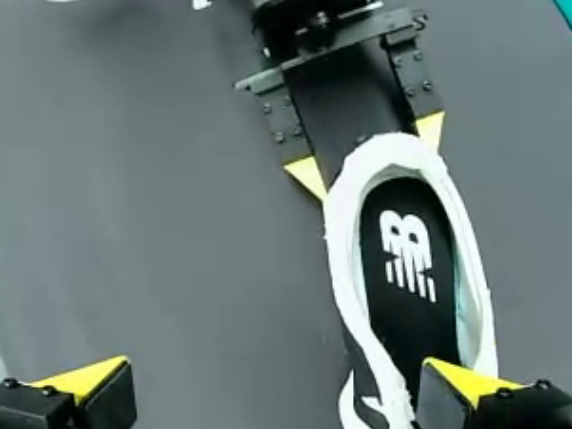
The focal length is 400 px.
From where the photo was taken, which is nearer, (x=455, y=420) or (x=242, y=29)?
(x=455, y=420)

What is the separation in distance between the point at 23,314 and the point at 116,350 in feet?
0.406

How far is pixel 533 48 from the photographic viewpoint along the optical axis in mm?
267

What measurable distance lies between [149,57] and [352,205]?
0.799ft

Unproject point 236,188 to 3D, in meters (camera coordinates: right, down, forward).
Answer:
(-0.038, -0.020, 0.303)

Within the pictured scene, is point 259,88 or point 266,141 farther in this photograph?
point 266,141

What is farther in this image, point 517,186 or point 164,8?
point 164,8

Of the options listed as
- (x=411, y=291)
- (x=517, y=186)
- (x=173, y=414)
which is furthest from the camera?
(x=173, y=414)

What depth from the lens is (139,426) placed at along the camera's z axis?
30.5 cm

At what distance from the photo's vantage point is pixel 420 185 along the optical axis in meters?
0.234

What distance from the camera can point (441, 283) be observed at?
0.755 ft

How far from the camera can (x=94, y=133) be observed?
1.088 feet

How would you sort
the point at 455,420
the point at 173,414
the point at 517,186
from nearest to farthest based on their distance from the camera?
the point at 455,420
the point at 517,186
the point at 173,414

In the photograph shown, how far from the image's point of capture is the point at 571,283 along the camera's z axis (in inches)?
9.87

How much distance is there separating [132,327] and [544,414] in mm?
314

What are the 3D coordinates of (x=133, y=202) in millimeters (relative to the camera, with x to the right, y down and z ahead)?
(-127, -11, 318)

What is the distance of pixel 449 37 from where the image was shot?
0.281m

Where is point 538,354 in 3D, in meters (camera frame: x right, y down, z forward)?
(0.197, 0.107, 0.251)

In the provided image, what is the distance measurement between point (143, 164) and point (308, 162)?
5.85 inches

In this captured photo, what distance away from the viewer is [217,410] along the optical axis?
29.3 cm

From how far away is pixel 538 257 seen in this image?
0.258 meters

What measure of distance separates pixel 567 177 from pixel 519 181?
4.5 cm

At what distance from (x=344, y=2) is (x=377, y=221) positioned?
0.436 ft
